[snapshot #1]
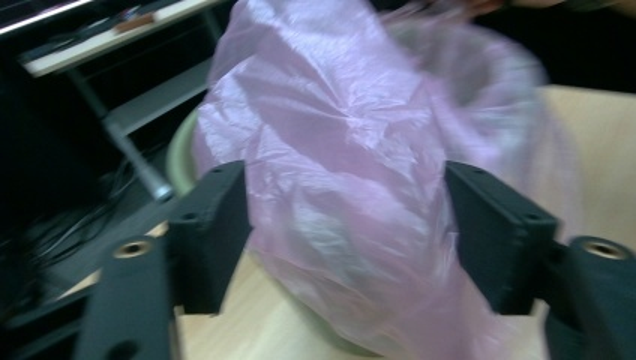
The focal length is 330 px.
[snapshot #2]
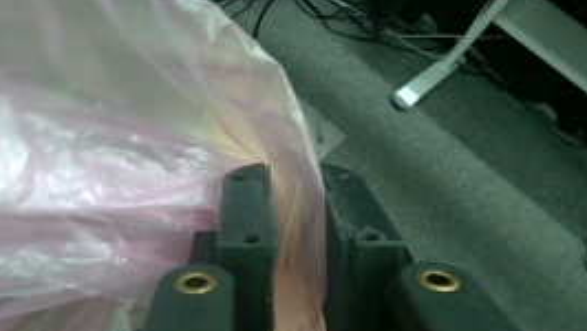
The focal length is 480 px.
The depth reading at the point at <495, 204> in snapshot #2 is 1.51 metres.
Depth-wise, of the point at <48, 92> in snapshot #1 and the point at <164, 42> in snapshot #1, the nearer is the point at <48, 92> in snapshot #1.
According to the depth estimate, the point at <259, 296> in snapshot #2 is 0.08 metres from the camera.
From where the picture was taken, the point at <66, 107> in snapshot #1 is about 1.52 metres away.
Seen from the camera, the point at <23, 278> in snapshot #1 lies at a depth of 1.24 metres.
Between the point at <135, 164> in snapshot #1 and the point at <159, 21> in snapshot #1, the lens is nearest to the point at <159, 21> in snapshot #1.
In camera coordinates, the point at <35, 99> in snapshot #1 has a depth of 1.30 metres.
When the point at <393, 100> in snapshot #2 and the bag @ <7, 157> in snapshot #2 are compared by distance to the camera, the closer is the bag @ <7, 157> in snapshot #2.
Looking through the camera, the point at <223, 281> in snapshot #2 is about 0.07 metres away.
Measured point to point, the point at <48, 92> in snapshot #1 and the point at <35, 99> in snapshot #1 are 0.19 metres apart.
